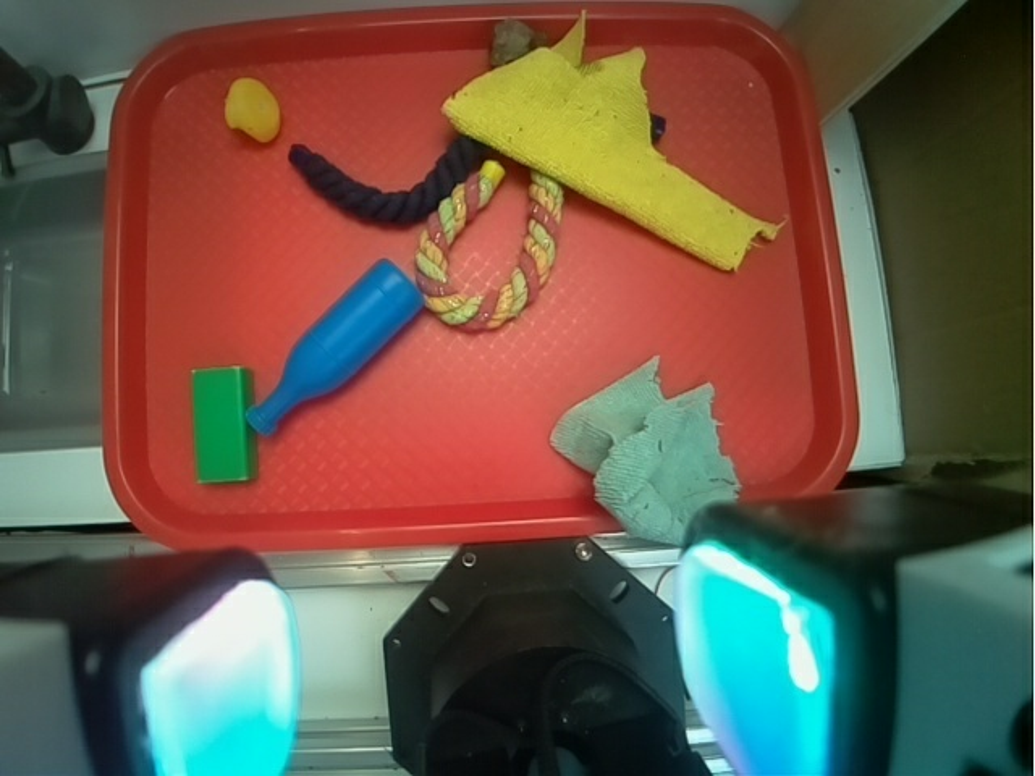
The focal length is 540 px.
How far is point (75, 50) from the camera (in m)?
0.295
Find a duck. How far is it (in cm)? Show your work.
Location: (251, 110)
Opposite edges: (253, 78), (253, 139)
Size in pixels = 139 − 78 = 61 px
Physical size ≈ 3.3 cm
Distance = focal length × physical size ÷ size in pixels = 540 × 3.3 ÷ 61 = 29.2 cm
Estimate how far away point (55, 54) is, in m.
0.294
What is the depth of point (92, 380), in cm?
31.3
